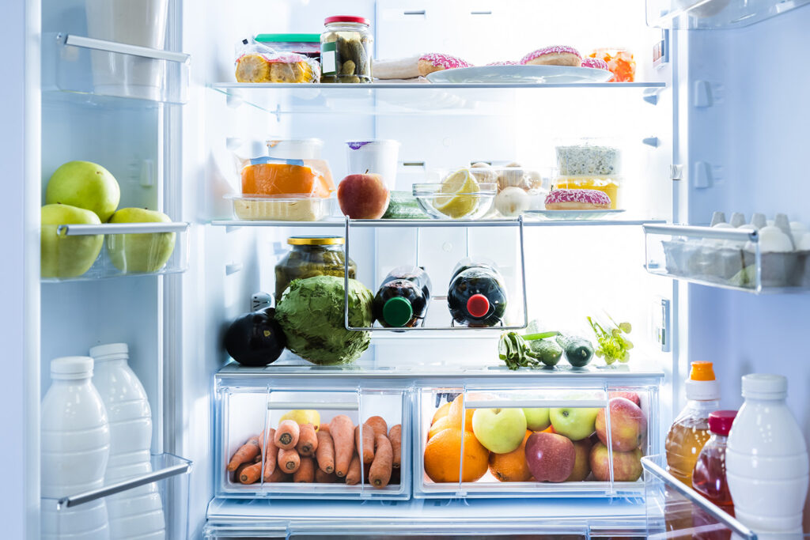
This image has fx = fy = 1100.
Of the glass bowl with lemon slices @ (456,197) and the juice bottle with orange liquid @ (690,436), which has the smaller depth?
juice bottle with orange liquid
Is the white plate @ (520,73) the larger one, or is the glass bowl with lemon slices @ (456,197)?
white plate
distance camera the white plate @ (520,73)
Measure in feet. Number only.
5.2
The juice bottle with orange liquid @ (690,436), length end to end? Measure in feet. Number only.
0.7
